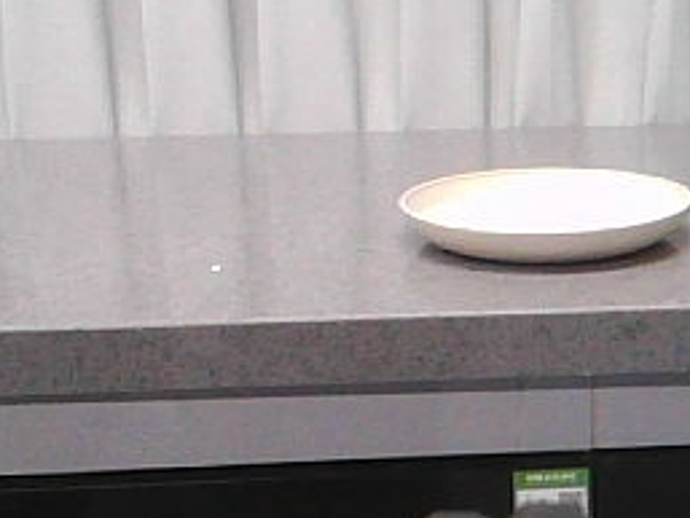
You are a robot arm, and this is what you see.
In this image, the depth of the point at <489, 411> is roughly seventy-three centimetres.
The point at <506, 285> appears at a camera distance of seventy-six centimetres.
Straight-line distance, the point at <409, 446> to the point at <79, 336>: nineteen centimetres.
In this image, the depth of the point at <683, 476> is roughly seventy-four centimetres.
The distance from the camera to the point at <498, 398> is seventy-three centimetres.
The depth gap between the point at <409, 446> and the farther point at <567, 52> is sixty-one centimetres.
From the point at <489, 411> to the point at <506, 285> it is eight centimetres.
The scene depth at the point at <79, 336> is seventy-four centimetres.
